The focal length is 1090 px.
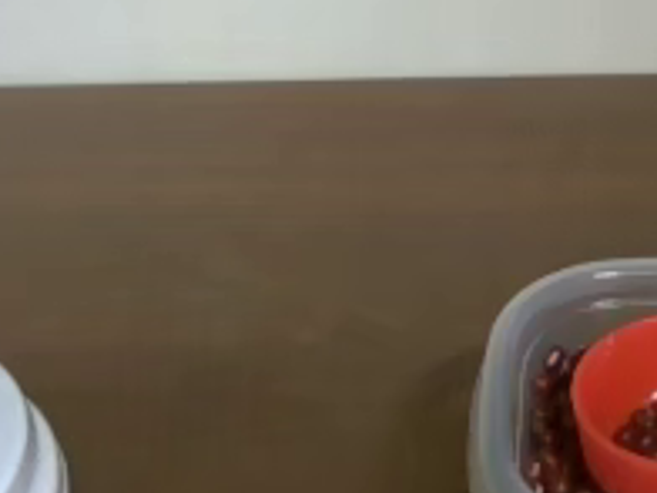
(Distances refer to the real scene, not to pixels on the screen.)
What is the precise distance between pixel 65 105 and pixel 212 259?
21.2 cm

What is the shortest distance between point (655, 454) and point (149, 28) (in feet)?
1.506

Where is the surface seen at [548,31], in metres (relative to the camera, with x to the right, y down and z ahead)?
(0.126, -0.122, 0.604)

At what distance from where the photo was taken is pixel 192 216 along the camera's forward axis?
1.711ft

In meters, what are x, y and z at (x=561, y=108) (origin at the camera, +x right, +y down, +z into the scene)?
(0.127, -0.075, 0.577)

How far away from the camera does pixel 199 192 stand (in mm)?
541

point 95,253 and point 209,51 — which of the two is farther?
point 209,51

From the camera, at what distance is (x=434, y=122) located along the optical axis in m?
0.581

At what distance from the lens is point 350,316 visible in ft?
1.428

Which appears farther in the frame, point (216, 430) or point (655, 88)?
point (655, 88)

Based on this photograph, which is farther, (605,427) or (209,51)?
(209,51)

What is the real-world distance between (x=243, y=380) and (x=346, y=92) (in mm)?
259

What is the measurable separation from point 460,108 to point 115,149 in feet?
0.602

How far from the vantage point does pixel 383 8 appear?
61.6 centimetres

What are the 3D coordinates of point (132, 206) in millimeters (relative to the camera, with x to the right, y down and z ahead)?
(-90, -20, 535)

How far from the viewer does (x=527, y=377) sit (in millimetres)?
285

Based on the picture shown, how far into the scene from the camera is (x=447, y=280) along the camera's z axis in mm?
448

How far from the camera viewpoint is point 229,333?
17.10 inches

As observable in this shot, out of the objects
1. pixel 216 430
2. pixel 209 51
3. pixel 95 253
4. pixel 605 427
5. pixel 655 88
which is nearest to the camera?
pixel 605 427

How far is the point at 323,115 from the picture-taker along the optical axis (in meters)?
0.600

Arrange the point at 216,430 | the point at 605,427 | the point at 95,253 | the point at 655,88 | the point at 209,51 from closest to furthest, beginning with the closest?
the point at 605,427, the point at 216,430, the point at 95,253, the point at 655,88, the point at 209,51

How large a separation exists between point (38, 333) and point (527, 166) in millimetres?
234

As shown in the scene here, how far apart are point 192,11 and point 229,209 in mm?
171
